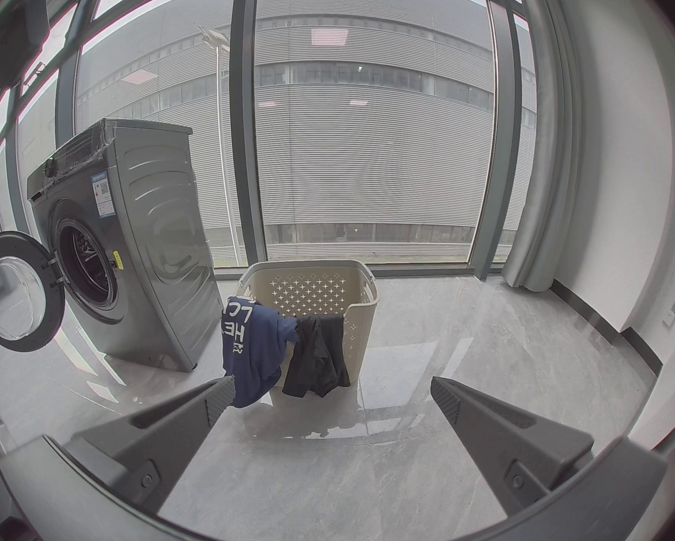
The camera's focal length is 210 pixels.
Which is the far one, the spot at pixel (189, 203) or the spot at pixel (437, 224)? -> the spot at pixel (437, 224)
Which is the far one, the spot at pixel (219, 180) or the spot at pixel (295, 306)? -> the spot at pixel (219, 180)
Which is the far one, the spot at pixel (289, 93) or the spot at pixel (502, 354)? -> the spot at pixel (289, 93)
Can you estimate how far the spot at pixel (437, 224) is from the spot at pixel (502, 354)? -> ~874mm
